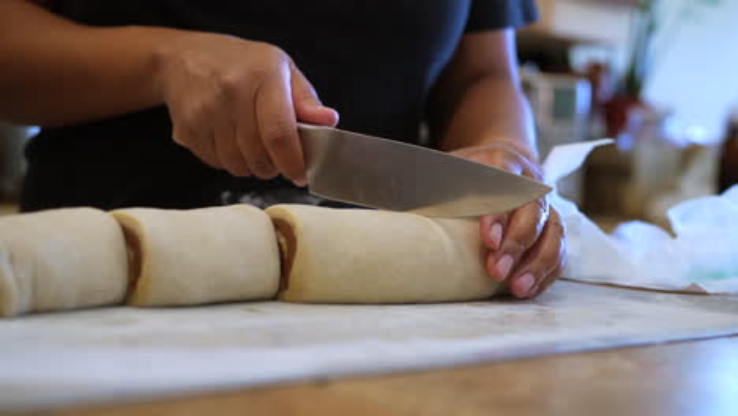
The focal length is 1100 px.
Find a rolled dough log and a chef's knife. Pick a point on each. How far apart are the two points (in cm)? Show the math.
Rolled dough log: at (377, 256), depth ≈ 86.3 cm
Chef's knife: at (409, 177), depth ≈ 89.8 cm
Gap across the image ≈ 6.8 cm
Depth gap = 89.8 - 86.3 = 3.5 cm
Straight-line distance = √(gap across the image² + depth gap²) = √(6.8² + 3.5²) = 7.6 cm
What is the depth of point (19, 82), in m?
0.984
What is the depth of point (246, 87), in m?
0.861
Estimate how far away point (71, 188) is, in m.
1.056
